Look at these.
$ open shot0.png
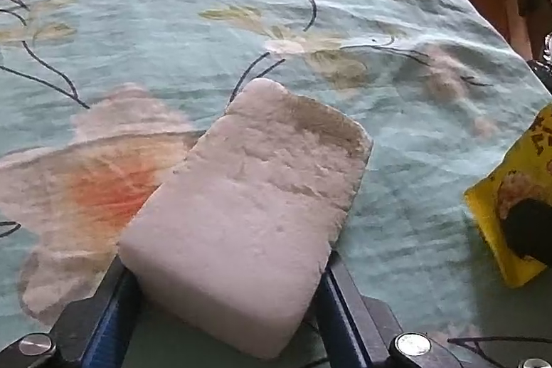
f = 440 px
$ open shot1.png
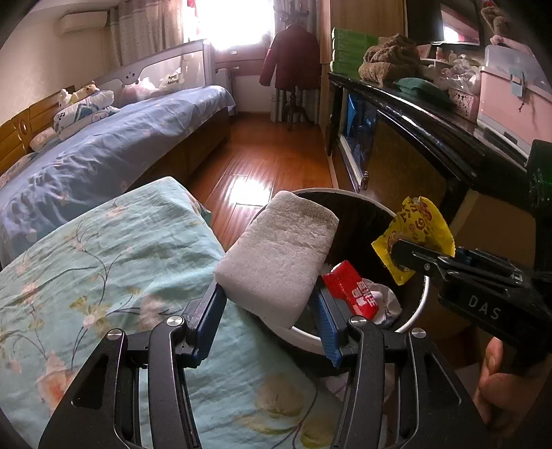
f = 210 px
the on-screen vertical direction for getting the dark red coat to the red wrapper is down
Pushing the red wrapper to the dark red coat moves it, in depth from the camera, farther
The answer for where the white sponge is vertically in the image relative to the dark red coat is down.
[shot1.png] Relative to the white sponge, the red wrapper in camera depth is farther.
